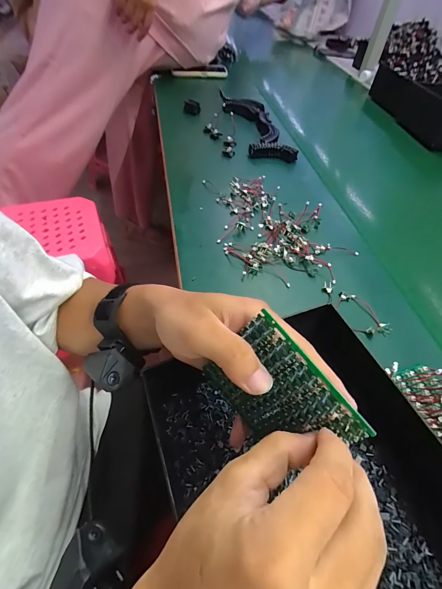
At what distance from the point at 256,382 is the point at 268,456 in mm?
37

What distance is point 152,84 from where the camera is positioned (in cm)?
93.4

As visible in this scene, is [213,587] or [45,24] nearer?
[213,587]

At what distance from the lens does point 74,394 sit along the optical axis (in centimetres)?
35.9

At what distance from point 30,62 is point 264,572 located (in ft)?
3.73

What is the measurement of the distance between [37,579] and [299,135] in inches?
36.70

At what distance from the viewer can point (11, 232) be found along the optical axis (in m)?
0.28

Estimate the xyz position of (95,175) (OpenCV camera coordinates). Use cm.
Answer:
(-72.6, -69.0, 177.8)

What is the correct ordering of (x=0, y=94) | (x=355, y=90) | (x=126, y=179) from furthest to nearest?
1. (x=0, y=94)
2. (x=126, y=179)
3. (x=355, y=90)

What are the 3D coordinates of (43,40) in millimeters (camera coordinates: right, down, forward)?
(-451, -646, 782)

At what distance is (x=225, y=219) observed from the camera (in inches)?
20.08

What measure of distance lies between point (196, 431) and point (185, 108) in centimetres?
77.4

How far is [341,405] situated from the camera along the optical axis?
0.17 m

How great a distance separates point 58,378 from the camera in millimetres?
337

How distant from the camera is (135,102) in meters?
1.04

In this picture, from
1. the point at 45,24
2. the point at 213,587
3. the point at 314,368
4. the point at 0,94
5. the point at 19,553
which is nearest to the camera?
the point at 213,587

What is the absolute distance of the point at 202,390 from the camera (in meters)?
0.30

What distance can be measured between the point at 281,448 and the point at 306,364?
4.7 cm

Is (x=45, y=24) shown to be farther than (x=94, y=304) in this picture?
Yes

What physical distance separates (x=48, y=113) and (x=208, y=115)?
1.446 feet

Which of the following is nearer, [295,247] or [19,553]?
[19,553]

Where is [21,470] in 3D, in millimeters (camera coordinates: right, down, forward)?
(-199, 175, 308)

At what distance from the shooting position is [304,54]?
4.480 ft
